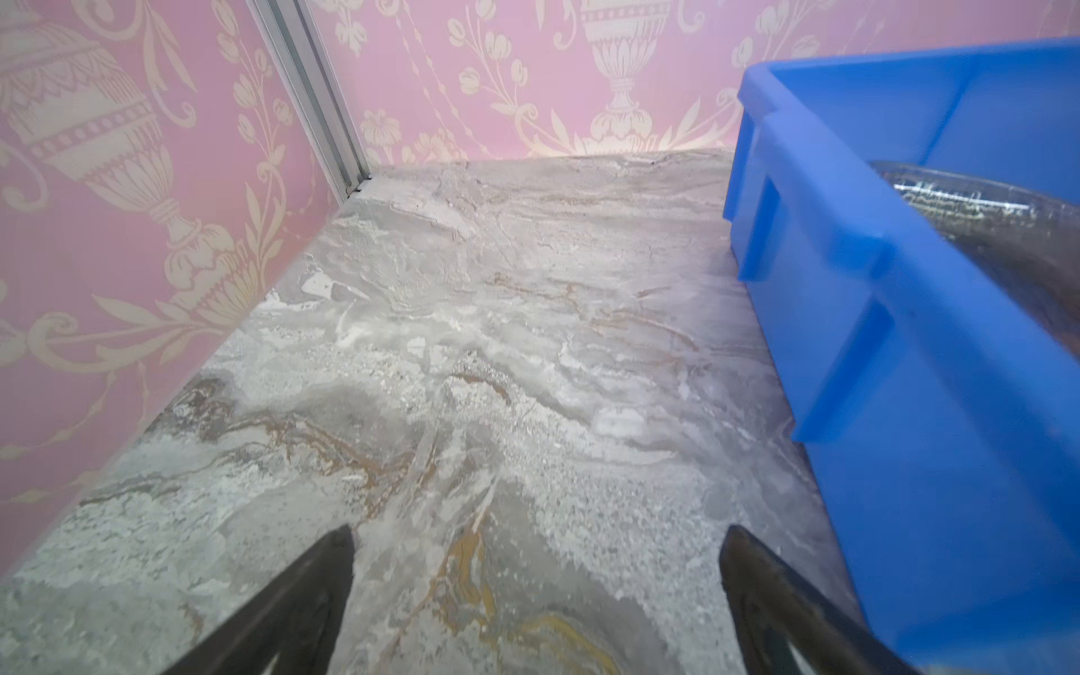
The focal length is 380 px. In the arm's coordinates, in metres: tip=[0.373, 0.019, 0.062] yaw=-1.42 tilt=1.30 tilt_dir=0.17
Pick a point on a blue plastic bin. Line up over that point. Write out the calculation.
Blue plastic bin: pixel (935, 472)
Where the gripper would land: (547, 607)
Offset right in the image ~ 0.097 m
Offset up in the image ~ 0.008 m
Image right, in the arm's axes = (cos(yaw), sin(yaw)) = (cos(-1.42), sin(-1.42)) = (0.150, -0.989)
Image up, in the arm's axes = (-sin(yaw), cos(yaw)) = (0.989, 0.150)
Move = offset right * image right + offset up * image up = 0.097 * (0.150, -0.989) + 0.008 * (0.989, 0.150) = (0.022, -0.095) m
Goal = tip + move = (0.373, 0.019) + (0.022, -0.095) = (0.395, -0.076) m
Distance to move = sqrt(0.022**2 + (-0.095)**2) = 0.098 m
Lined up already (within 0.02 m)? 0.098 >= 0.02, so no
